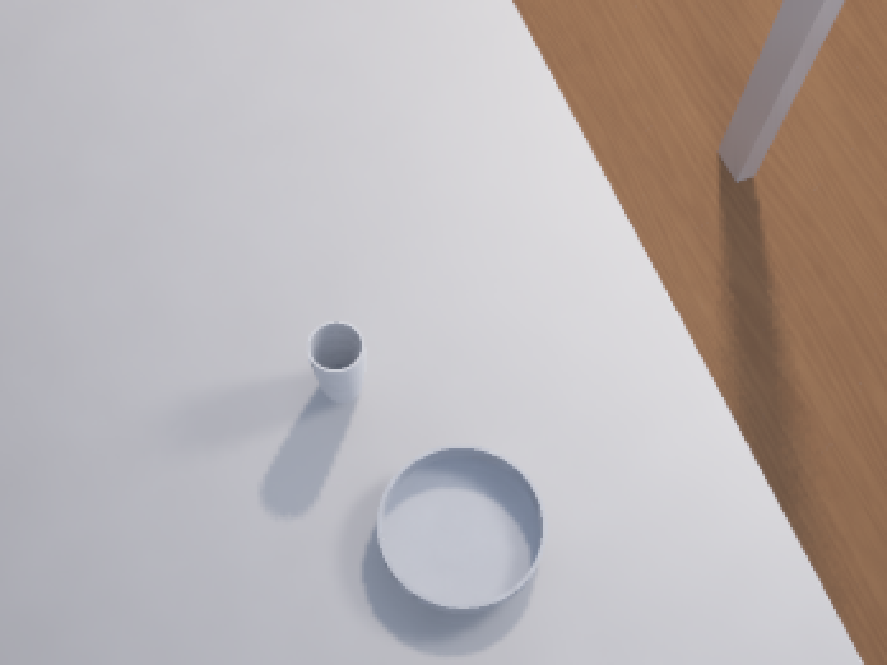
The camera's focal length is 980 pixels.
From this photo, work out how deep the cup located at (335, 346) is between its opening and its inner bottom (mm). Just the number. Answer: 70
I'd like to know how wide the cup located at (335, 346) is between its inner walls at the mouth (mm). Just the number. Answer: 43
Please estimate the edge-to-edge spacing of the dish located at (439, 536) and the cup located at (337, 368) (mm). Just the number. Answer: 79
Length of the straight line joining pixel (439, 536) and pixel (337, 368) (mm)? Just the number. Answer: 177
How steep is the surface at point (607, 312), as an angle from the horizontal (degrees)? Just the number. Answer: 0
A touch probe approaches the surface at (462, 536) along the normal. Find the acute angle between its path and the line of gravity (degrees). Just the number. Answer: 0
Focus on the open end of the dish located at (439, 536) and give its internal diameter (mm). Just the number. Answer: 131
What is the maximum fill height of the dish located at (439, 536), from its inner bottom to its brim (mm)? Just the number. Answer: 21
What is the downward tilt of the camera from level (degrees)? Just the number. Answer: 62
